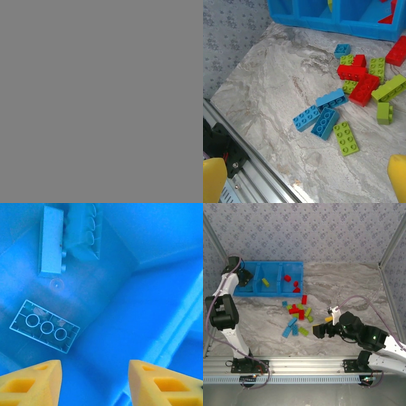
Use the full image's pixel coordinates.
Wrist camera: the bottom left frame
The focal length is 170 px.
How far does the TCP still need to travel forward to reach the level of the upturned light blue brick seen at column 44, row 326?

About 8.7 centimetres along the axis.

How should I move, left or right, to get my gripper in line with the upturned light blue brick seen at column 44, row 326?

For the upturned light blue brick seen at column 44, row 326, it's left.

